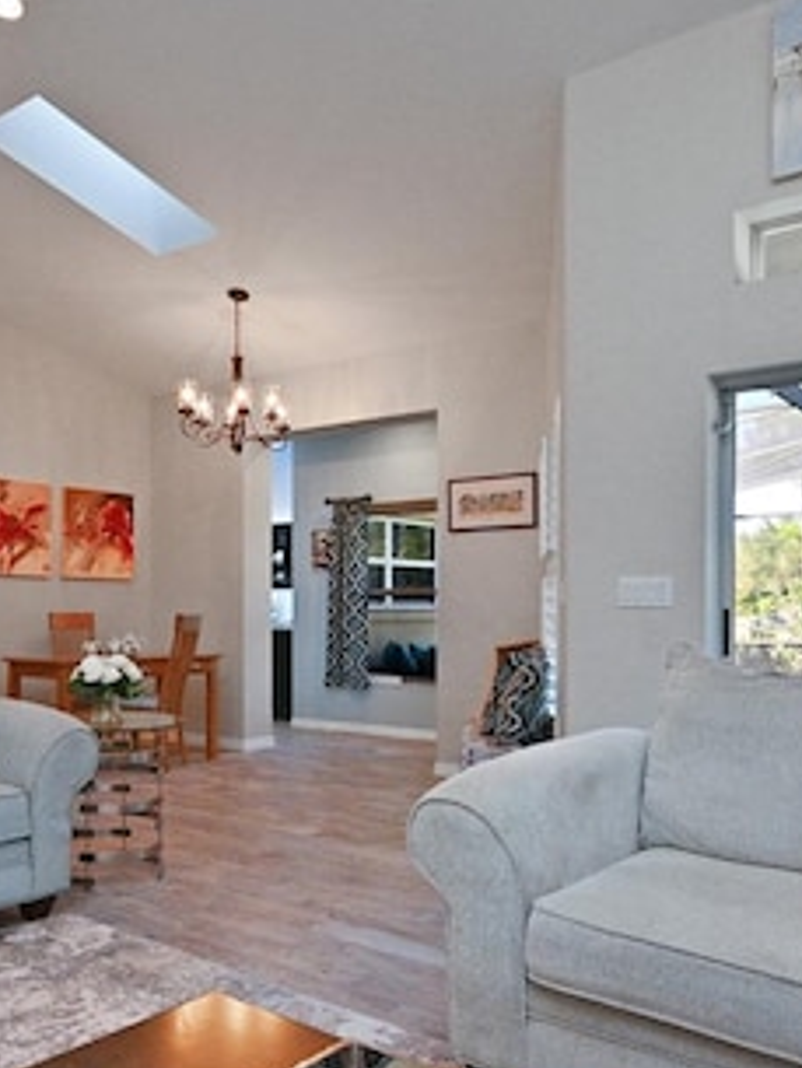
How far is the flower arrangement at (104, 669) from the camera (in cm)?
380.3
